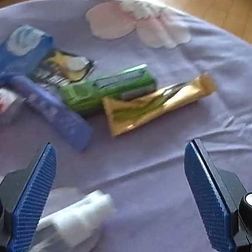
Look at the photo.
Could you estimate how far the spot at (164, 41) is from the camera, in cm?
29.2 cm

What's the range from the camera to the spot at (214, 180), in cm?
9.1 cm

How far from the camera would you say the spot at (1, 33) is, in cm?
28.0 cm

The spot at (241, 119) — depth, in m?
0.230 m

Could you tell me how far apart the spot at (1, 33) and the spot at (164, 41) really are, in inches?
7.6 in

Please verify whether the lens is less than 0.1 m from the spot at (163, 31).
No

